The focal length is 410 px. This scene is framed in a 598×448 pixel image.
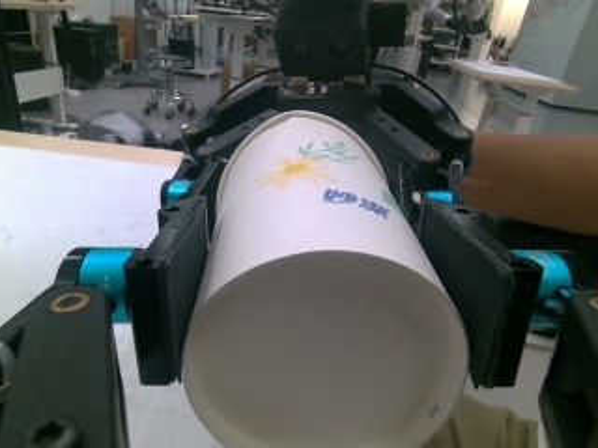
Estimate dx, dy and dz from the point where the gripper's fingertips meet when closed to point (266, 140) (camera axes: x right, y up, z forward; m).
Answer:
(-0.014, 0.034, 0.017)

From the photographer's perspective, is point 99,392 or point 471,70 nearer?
point 99,392

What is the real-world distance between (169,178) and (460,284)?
45.8cm

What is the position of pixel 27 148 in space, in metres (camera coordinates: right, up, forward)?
(-0.375, 0.104, 0.536)

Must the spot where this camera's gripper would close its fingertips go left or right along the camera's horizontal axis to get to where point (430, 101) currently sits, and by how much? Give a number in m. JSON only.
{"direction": "right", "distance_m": 0.056}

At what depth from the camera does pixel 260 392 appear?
7.5 centimetres

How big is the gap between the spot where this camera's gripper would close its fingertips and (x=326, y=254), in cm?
4.8

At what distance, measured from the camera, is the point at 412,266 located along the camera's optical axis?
0.228 ft

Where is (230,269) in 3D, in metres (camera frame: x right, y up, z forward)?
(-0.012, -0.008, 0.070)

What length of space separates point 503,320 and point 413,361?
0.017 metres

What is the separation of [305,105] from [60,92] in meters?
2.685

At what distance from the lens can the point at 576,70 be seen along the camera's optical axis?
356.6 centimetres

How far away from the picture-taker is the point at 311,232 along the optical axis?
0.230ft

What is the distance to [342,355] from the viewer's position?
0.073m

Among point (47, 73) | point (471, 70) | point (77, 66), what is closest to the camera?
point (47, 73)

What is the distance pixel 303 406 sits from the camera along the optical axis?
7.6cm

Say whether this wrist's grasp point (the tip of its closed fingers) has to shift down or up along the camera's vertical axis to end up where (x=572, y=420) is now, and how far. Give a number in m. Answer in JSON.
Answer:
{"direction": "down", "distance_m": 0.023}

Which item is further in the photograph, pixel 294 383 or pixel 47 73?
pixel 47 73

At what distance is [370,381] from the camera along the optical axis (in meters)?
0.075

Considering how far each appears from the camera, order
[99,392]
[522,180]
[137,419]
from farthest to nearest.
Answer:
[522,180] > [137,419] > [99,392]

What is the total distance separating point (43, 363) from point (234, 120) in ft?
0.533

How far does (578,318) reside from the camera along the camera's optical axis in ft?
0.208

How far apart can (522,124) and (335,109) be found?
10.843 feet

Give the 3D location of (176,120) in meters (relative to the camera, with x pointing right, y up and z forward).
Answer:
(-0.882, 0.746, 2.870)

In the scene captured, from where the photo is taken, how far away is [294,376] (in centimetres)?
7.4

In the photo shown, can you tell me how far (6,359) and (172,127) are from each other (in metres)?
2.834

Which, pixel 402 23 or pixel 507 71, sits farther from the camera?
pixel 507 71
